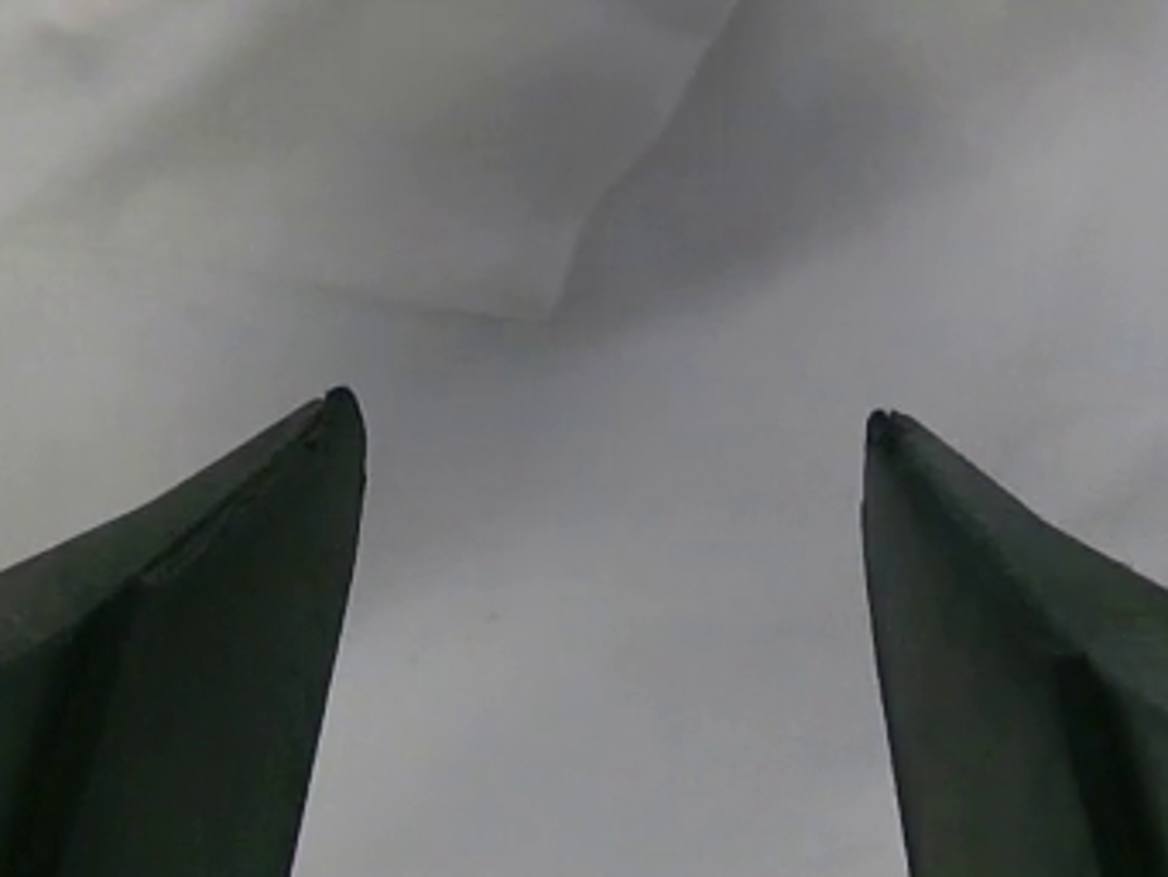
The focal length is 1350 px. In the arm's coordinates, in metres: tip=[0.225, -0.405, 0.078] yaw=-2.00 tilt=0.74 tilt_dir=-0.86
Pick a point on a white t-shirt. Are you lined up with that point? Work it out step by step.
White t-shirt: pixel (1066, 155)
Spot straight below the gripper: (483, 306)
Gap right in the image ≈ 0.103 m
Gap up in the image ≈ 0.020 m
Image right, in the arm's axes = (cos(yaw), sin(yaw)) = (cos(-2.00), sin(-2.00)) = (-0.416, -0.909)
Image up, in the arm's axes = (-sin(yaw), cos(yaw)) = (0.909, -0.416)
Move = gap right × image right + gap up × image up = 0.103 × (-0.416, -0.909) + 0.020 × (0.909, -0.416) = (-0.025, -0.102) m
Target = tip + move = (0.225, -0.405) + (-0.025, -0.102) = (0.200, -0.507) m
Length of the move = √((-0.025)² + (-0.102)²) = 0.105 m
Lined up (within 0.02 m)? 0.105 ≥ 0.02, so no
